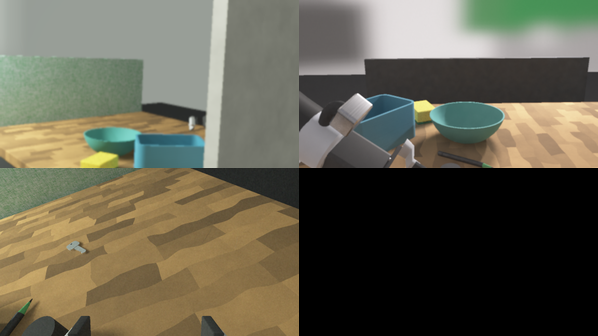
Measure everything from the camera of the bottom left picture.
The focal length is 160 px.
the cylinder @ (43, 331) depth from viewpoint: 14.4 cm.
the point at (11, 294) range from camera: 24.3 cm.
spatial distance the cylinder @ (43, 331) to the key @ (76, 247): 17.4 cm.
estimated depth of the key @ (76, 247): 29.4 cm.
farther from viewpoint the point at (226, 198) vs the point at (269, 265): The point at (226, 198).
